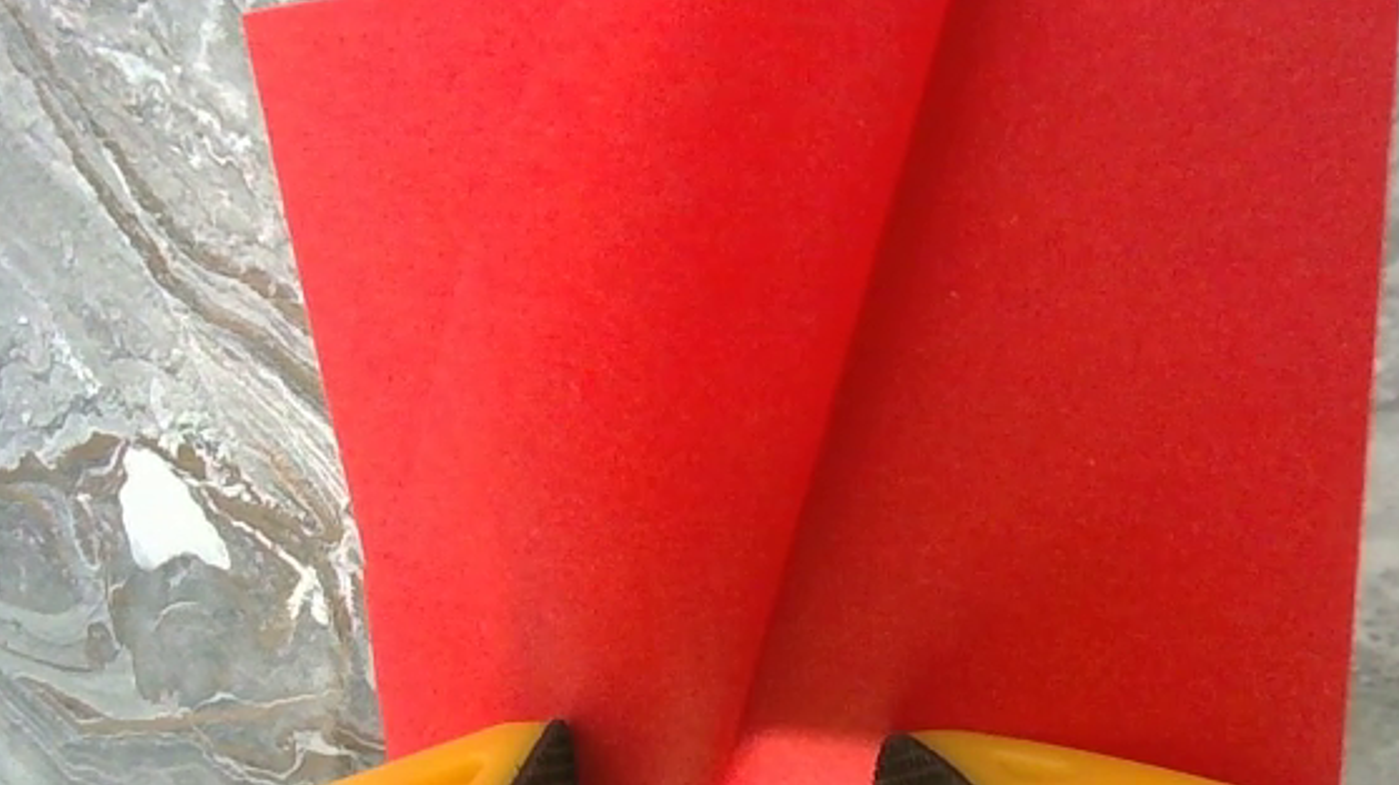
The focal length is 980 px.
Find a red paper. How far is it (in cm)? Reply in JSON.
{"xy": [587, 189], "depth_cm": 7.0}
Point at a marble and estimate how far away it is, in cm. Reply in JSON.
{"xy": [151, 665], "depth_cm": 12.0}
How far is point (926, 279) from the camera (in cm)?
6.5
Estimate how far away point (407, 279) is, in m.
0.083
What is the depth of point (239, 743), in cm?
11.7
